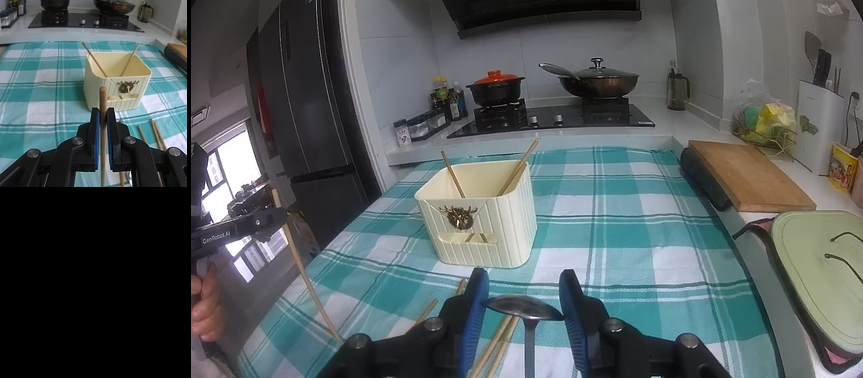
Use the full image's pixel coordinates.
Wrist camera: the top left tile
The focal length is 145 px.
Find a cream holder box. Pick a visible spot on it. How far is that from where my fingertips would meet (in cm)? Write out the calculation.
Where the fingertips would meet: pixel (101, 112), depth ~ 13.1 cm
Cream holder box: pixel (117, 79), depth ~ 32.6 cm
Forward = object depth - fingertip depth = 32.6 - 13.1 = 19.5 cm
Right of the fingertips ~ 3.7 cm
Down from the fingertips ~ -2.6 cm
Distance = sqrt(forward**2 + right**2 + down**2) = sqrt(19.5**2 + 3.7**2 + (-2.6)**2) = 20.0 cm
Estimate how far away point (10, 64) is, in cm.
50.5
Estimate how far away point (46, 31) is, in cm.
69.0
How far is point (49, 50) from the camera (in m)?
0.635
